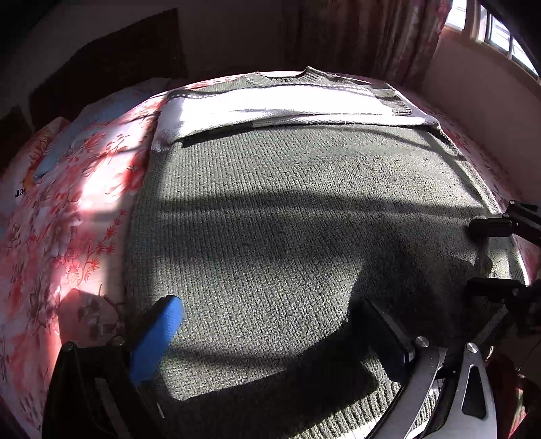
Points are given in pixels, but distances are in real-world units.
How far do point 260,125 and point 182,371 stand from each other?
0.734ft

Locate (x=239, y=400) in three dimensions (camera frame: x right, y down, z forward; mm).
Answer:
(-15, 84, 80)

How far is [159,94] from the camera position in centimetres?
33.3

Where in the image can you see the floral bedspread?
[68, 209]

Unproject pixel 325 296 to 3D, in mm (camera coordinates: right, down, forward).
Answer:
(32, 34, 110)

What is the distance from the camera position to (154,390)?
79 mm

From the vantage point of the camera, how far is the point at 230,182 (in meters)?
0.155

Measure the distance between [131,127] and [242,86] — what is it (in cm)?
19.9

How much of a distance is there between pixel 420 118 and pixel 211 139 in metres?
0.302

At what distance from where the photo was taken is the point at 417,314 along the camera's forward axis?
0.327 ft

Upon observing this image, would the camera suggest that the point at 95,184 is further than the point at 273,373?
Yes

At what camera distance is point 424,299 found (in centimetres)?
10.4

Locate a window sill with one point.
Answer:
(495,49)

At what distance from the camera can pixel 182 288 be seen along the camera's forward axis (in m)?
0.111

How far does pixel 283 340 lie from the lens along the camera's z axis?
0.098 metres

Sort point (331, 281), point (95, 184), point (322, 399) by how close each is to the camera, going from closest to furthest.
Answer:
point (322, 399) → point (331, 281) → point (95, 184)

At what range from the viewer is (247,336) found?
0.099 meters

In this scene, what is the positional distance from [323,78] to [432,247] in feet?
1.181

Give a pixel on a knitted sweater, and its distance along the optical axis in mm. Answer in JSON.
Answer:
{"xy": [287, 209], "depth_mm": 141}

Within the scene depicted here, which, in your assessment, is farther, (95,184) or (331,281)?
(95,184)
